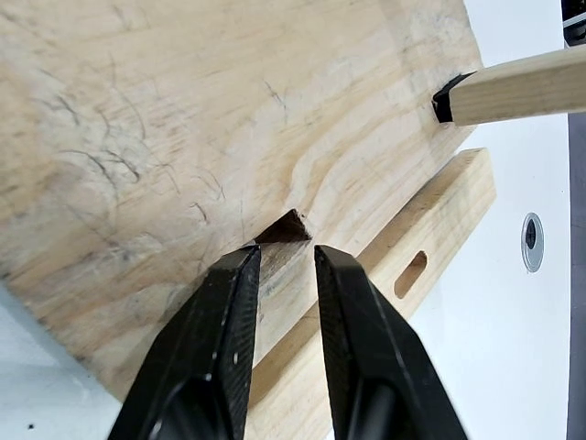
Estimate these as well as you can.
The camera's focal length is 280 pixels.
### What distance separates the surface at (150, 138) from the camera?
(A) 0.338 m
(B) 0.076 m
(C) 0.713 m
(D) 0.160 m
B

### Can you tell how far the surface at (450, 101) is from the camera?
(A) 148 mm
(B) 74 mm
A

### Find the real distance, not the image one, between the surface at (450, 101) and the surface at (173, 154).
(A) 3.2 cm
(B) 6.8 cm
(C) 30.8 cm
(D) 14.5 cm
D

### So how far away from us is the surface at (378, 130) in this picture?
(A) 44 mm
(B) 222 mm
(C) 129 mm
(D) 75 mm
C

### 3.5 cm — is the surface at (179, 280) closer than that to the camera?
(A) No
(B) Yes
A

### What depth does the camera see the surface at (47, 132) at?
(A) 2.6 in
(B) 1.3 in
A

